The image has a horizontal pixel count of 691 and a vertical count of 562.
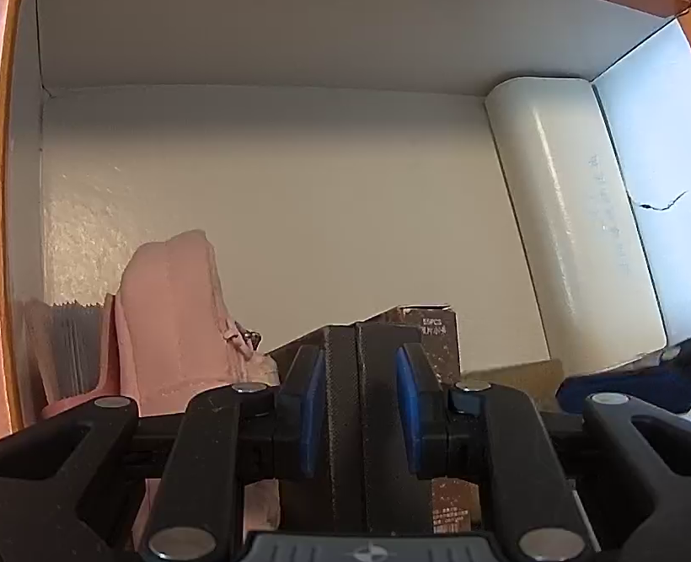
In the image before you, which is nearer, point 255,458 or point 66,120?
point 255,458

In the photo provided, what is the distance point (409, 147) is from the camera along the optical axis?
0.969 feet

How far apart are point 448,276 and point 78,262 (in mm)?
160

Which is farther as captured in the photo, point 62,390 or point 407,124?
point 407,124

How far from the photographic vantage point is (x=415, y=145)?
29.8 centimetres

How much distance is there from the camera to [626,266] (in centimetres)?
28.6

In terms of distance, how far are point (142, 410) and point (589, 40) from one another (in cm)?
25.9

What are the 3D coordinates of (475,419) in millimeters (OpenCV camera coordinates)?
(21, 23, 100)

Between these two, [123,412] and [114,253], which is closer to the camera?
[123,412]

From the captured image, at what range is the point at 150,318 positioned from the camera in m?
0.165

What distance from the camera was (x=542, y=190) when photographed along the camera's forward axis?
29.3cm

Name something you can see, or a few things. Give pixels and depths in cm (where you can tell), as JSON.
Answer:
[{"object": "pouch", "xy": [172, 313], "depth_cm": 16.6}, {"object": "orange-rimmed box", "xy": [22, 87]}, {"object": "dark grey box", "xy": [357, 406], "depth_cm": 13.1}, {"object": "white case", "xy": [569, 203], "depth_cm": 28.8}]

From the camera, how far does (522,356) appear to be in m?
0.286

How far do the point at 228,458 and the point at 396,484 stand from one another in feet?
0.176

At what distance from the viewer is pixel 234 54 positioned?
24.7 cm

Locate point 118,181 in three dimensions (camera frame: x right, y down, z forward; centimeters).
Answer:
(-9.3, -3.9, 24.4)

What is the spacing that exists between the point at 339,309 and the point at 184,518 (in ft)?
0.642

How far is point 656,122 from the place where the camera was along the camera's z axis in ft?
0.938
